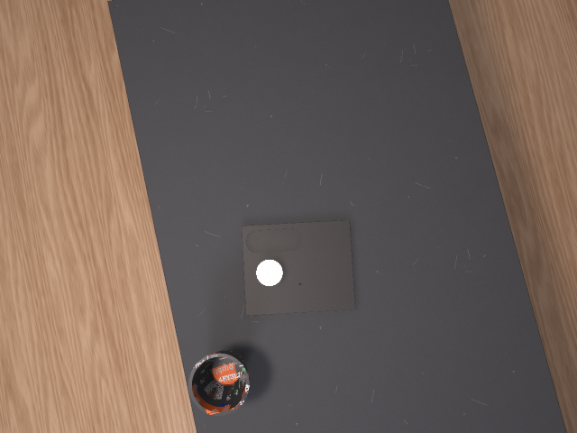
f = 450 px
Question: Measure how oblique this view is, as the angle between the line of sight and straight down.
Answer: approx. 5°

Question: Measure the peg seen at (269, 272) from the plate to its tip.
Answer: approx. 1.0 cm

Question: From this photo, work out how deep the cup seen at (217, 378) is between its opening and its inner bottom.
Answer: approx. 8.6 cm

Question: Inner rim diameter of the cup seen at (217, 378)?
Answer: approx. 7.5 cm

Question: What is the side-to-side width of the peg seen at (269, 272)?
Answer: approx. 4.1 cm

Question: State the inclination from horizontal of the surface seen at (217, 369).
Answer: approx. 1°

